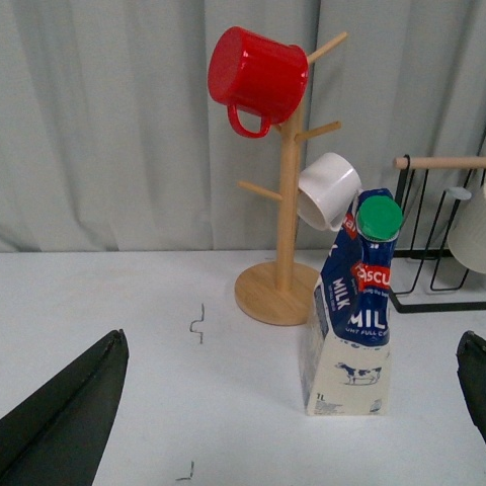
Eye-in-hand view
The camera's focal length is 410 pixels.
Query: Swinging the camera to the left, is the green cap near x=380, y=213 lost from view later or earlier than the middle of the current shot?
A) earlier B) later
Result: A) earlier
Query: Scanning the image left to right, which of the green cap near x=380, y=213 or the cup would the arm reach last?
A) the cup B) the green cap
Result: B) the green cap
